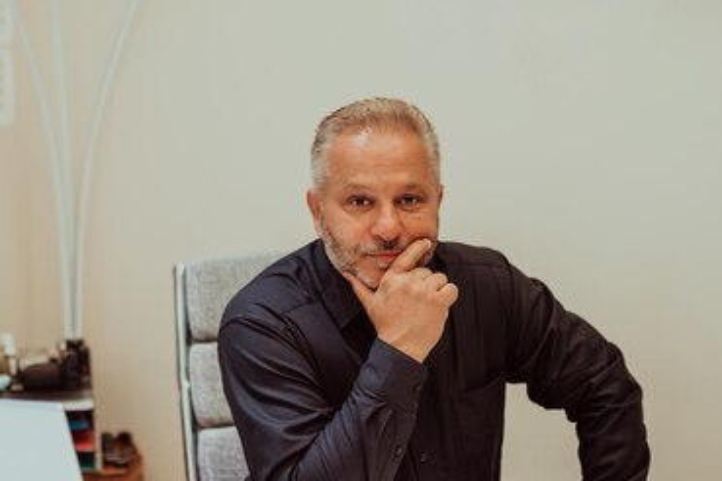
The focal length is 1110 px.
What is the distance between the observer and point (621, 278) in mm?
2748

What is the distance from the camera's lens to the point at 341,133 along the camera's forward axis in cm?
177

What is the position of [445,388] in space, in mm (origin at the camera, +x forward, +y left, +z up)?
(1810, -137, -241)

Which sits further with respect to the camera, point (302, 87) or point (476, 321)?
point (302, 87)

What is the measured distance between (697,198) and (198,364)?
128 cm

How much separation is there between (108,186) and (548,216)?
1.36 metres

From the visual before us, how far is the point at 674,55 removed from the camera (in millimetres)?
2681

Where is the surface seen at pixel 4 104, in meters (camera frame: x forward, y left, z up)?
(3.37, 1.09, 0.42)

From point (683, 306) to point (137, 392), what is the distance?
1635mm

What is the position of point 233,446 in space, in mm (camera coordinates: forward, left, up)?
(2090, 242, -394)

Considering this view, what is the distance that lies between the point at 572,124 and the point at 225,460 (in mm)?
1254

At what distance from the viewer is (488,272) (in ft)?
6.39

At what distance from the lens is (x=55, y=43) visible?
333 cm

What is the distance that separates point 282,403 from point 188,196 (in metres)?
1.69

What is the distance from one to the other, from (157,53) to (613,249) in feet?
4.74

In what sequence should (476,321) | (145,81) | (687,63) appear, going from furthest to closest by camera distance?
(145,81)
(687,63)
(476,321)

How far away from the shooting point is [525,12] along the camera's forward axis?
281 centimetres

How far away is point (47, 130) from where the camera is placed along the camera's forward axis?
10.7ft

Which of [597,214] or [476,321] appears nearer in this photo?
[476,321]

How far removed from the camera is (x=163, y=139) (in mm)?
3271

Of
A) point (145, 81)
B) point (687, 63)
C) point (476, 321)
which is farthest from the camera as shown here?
point (145, 81)

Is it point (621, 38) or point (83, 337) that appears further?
point (83, 337)

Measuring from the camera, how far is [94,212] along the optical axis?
3.38m
